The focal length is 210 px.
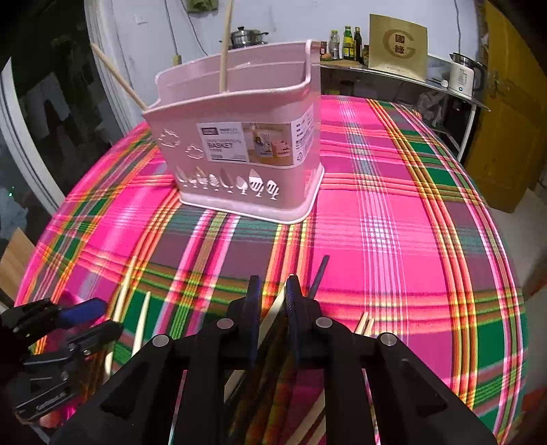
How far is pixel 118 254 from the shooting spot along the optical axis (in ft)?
0.59

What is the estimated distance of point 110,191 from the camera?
0.27 m

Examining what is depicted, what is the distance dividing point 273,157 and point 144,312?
153 millimetres

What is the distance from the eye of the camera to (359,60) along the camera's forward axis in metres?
0.88

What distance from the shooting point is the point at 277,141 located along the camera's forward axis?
0.404 ft

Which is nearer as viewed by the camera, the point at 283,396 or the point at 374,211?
the point at 283,396

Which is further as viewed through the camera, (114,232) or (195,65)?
(114,232)

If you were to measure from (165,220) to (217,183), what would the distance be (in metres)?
0.07

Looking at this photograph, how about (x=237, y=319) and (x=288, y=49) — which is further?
(x=288, y=49)

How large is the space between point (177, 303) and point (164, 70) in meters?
1.33

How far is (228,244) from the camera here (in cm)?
17.0

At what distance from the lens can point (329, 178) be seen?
0.21 metres

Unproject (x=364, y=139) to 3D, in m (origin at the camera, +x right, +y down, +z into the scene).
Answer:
(0.131, -0.128, 0.257)

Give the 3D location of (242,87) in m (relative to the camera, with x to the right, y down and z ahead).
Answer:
(-0.023, -0.114, 0.139)

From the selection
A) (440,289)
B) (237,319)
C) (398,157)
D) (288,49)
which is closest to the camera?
(237,319)

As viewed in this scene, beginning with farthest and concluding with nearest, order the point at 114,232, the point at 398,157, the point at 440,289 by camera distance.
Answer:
the point at 398,157 > the point at 114,232 > the point at 440,289

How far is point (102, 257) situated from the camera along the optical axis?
0.588 feet

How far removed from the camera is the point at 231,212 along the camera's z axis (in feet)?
0.63

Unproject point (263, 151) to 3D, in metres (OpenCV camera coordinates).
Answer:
(-0.006, -0.052, 0.133)

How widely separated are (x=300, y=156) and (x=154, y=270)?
0.497 ft

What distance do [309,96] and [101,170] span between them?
46.7 centimetres

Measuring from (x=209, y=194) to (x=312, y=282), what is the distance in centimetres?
12.4

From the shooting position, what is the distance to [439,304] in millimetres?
109
